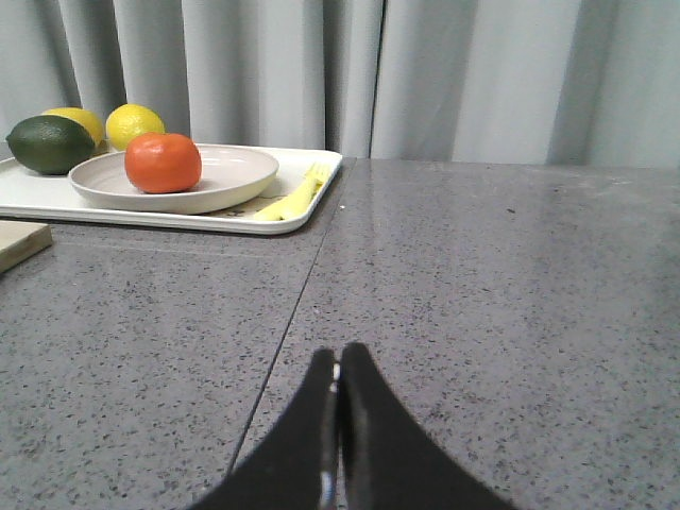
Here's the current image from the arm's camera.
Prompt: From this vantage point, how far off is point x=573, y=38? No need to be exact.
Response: It's about 59 cm away.

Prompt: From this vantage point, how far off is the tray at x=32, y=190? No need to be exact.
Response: It's about 55 cm away.

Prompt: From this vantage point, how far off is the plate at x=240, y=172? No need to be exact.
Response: It's about 60 cm away.

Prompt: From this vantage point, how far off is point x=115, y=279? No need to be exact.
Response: It's about 36 cm away.

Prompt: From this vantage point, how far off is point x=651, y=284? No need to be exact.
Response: It's about 35 cm away.

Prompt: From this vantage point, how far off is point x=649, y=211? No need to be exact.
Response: It's about 48 cm away.

